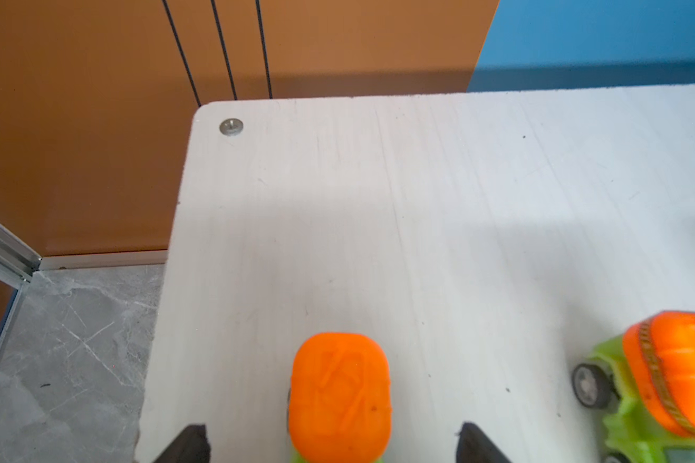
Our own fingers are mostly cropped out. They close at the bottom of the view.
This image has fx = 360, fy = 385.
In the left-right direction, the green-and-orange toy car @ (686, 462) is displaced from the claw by 8.9cm right.
